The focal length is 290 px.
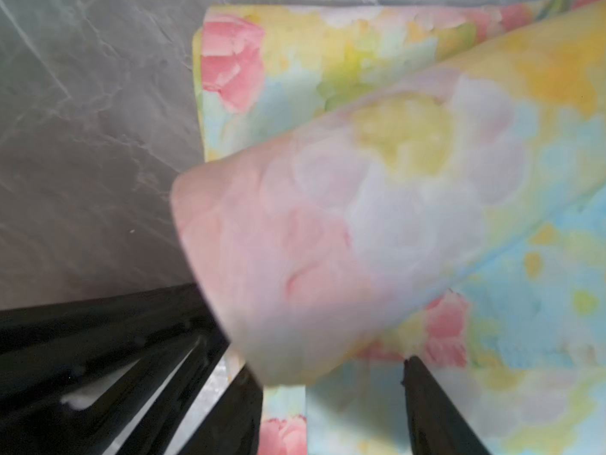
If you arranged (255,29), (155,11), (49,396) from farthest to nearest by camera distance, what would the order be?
1. (155,11)
2. (255,29)
3. (49,396)

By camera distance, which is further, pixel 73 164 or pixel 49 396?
pixel 73 164

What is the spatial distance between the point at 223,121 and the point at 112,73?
0.069 meters

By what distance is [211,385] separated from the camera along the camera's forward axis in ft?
0.476

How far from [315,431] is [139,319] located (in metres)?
0.075

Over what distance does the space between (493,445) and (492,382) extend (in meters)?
0.020

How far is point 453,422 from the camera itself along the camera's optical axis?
66 mm

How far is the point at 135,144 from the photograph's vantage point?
5.57 inches

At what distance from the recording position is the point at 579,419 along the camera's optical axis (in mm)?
91

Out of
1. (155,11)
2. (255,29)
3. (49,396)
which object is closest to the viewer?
(49,396)

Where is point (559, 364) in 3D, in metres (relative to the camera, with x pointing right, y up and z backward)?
(0.084, -0.042, -0.089)

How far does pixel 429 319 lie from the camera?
10.1 centimetres

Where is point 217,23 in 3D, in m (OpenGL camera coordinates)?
(-0.032, 0.074, -0.111)

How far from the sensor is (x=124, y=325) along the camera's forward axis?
94 mm

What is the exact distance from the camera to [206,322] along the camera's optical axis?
0.360ft

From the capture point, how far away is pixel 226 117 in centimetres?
11.4

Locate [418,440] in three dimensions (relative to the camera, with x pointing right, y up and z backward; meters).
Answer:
(0.033, -0.056, -0.082)

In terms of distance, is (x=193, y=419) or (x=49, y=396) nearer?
(x=49, y=396)

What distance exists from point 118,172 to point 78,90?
0.040 meters

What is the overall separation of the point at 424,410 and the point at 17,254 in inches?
7.30

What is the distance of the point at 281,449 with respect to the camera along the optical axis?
0.424 ft

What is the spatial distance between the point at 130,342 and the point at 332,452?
81mm

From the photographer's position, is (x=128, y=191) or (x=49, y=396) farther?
(x=128, y=191)
